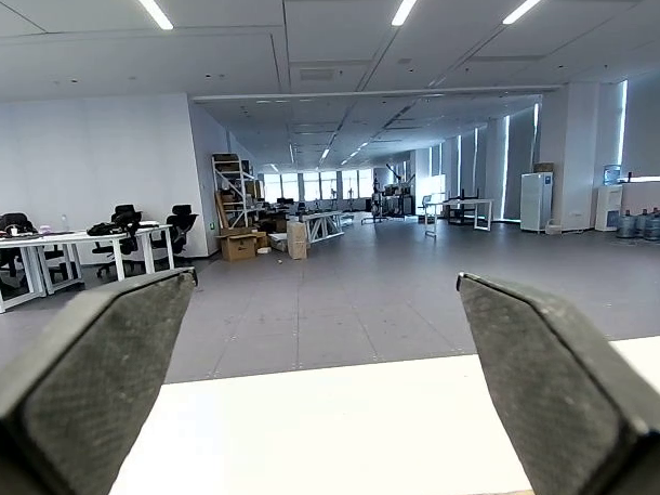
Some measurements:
> Quick one: depth of pixel x=361, y=409?
[1] 10 in
[2] 14 in
[3] 19 in
[4] 28 in
2
> Depth of pixel x=172, y=314 from the viewer?
[1] 4 in
[2] 1 in
[3] 2 in
1
> Which has the larger depth value, pixel x=241, y=481 or pixel x=489, y=300?
[1] pixel x=489, y=300
[2] pixel x=241, y=481
2
> I want the one farther from the camera, pixel x=169, y=278 or pixel x=430, y=409.
[1] pixel x=430, y=409
[2] pixel x=169, y=278
1
> So how far away from us is pixel x=478, y=320 in this picture?
[1] 3 in
[2] 2 in
1
> Please estimate how far pixel x=478, y=320 lies from pixel x=169, y=278.
[1] 2 in
[2] 3 in
2
